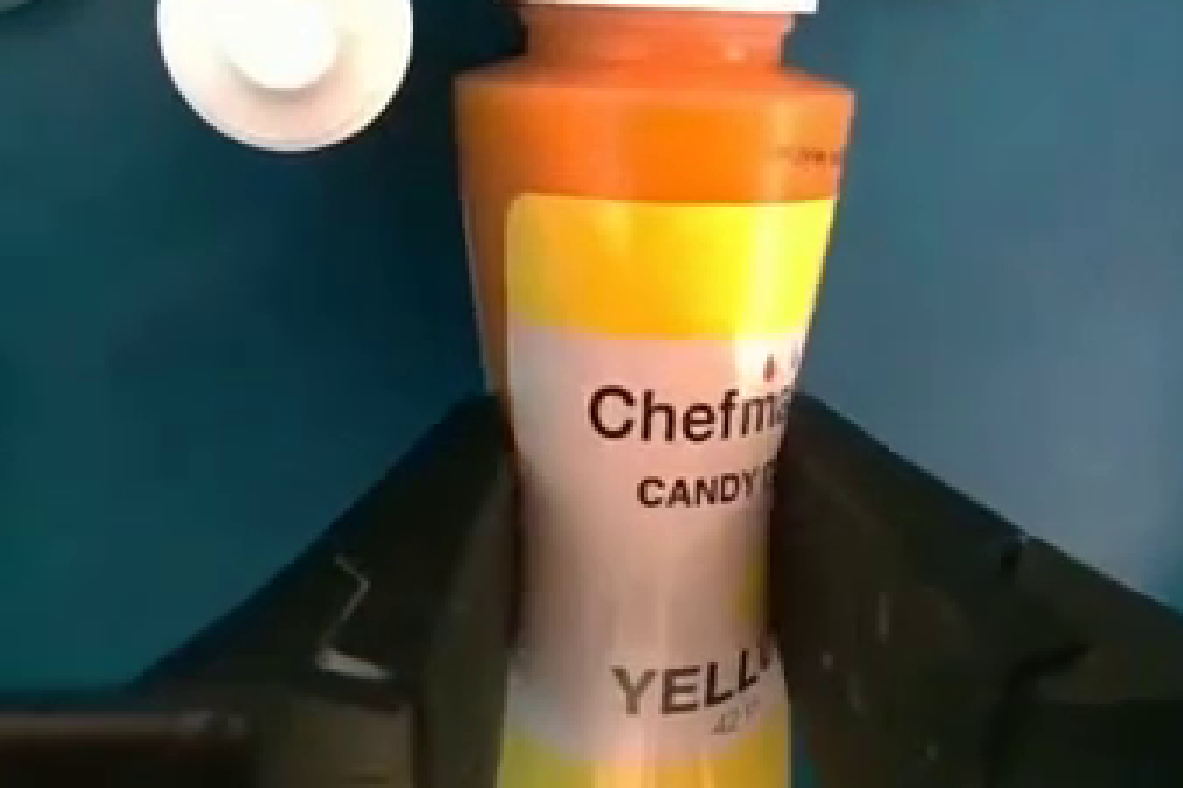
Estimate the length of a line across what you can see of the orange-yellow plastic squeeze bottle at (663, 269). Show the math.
Real size ~ 2.7 cm
Edges: (474, 269), (817, 269)
Apparent size = 817 - 474 = 343 px
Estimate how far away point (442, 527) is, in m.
0.077
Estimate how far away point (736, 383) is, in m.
0.088
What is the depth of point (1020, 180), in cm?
13.2
